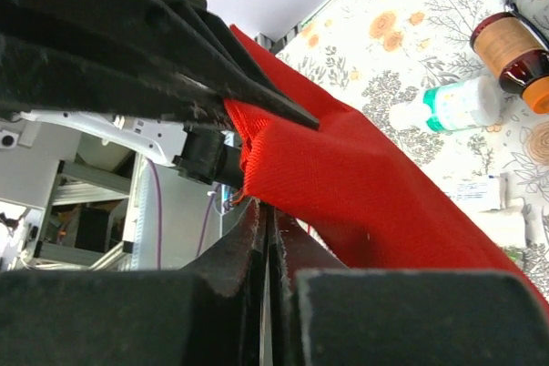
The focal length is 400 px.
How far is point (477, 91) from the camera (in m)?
0.35
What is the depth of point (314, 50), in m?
0.64
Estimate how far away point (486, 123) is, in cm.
36.0
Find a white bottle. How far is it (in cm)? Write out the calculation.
Position in the image: (453, 106)
Opposite edges: (390, 123), (502, 97)
Size in pixels = sqrt((502 - 390)^2 + (123 - 97)^2) = 115 px
Physical size ≈ 10.9 cm
Distance from the camera = focal length * physical size / size in pixels = 400 * 10.9 / 115 = 37.9 cm
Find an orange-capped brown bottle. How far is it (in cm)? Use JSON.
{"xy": [513, 54], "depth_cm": 33.3}
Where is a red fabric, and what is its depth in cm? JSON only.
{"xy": [333, 174], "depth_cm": 13.1}
